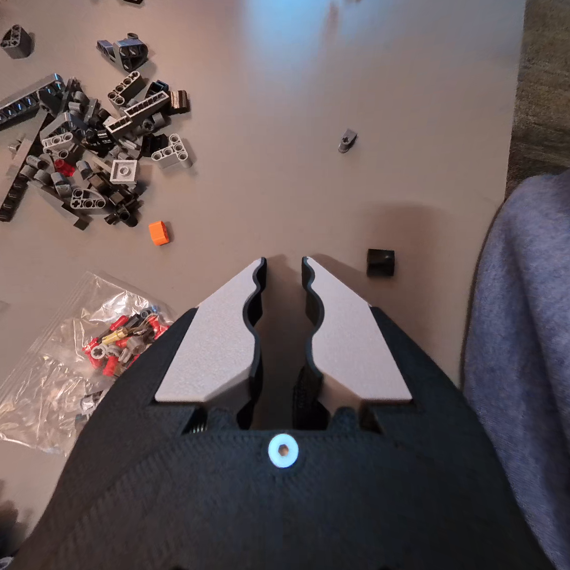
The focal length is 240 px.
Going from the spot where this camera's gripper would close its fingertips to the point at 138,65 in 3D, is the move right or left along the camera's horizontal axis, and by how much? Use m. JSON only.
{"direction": "left", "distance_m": 0.117}

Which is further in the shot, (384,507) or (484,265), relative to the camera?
(484,265)

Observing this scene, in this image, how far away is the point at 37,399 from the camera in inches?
5.23

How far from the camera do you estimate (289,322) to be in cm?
14.8

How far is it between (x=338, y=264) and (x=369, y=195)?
54 mm

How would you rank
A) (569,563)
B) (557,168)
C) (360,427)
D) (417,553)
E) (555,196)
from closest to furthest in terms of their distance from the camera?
1. (417,553)
2. (360,427)
3. (569,563)
4. (555,196)
5. (557,168)

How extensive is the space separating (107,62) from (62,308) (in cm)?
19.9

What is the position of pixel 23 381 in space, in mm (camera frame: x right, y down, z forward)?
(-155, 57, 141)

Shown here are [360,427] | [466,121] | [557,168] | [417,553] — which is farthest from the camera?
[557,168]

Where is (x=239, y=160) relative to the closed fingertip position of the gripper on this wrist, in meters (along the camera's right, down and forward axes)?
(-0.033, -0.075, 0.021)

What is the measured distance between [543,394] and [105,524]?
0.16 meters

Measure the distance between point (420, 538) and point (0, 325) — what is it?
22.9 cm

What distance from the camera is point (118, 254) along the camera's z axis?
0.521 ft

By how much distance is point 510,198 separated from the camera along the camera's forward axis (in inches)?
6.20

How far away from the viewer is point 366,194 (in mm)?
166

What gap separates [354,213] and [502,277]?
0.304ft

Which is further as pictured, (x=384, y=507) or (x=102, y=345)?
(x=102, y=345)

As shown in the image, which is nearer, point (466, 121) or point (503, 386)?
point (503, 386)

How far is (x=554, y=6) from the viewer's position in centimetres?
122.3

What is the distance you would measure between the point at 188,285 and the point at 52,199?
110mm

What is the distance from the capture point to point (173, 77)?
7.43 inches

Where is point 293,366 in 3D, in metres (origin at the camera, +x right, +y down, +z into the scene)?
(0.005, 0.049, 0.143)

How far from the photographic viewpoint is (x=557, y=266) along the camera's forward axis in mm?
113

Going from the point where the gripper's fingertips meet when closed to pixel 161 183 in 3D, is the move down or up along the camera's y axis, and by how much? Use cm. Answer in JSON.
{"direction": "up", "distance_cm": 5.7}

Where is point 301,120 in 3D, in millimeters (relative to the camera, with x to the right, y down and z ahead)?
(13, -123, 179)

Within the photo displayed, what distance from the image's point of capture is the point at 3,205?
161 mm

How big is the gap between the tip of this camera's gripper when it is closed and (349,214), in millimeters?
55
